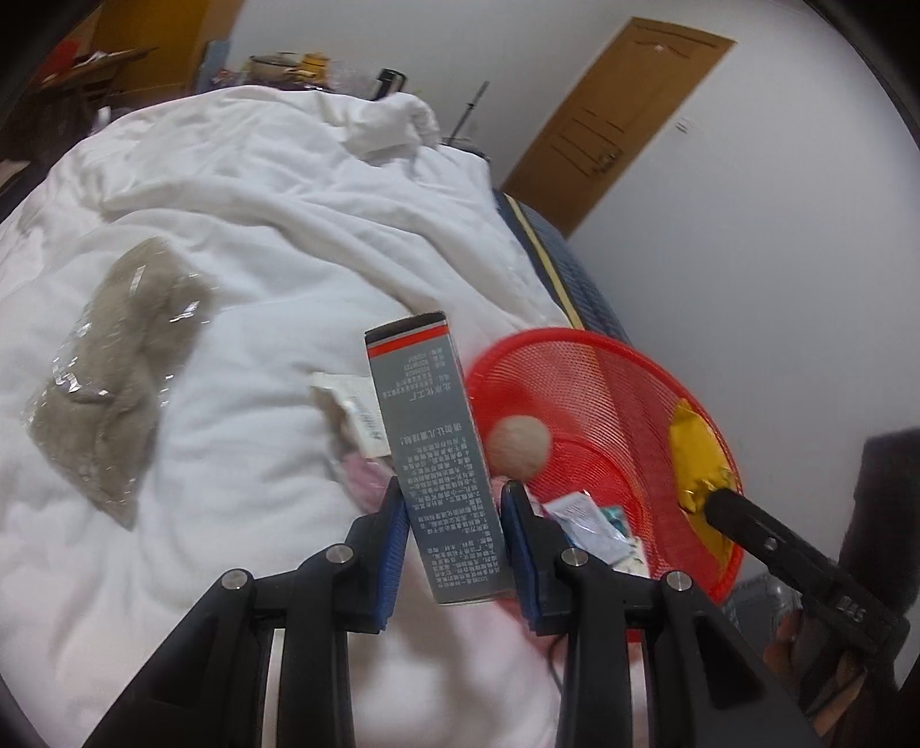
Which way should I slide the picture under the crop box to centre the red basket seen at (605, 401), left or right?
left
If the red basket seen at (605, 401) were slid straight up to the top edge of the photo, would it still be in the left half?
no
